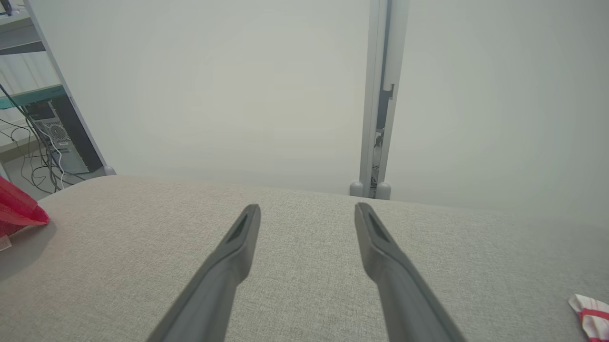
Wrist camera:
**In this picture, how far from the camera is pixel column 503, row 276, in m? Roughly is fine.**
Approximately 0.24 m

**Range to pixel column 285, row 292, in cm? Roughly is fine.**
Approximately 23 cm

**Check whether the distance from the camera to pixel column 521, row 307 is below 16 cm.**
No

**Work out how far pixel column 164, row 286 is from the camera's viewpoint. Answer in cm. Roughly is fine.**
Approximately 25 cm

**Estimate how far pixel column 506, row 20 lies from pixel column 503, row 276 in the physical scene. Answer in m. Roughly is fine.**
Approximately 0.48 m

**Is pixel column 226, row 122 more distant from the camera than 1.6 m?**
No

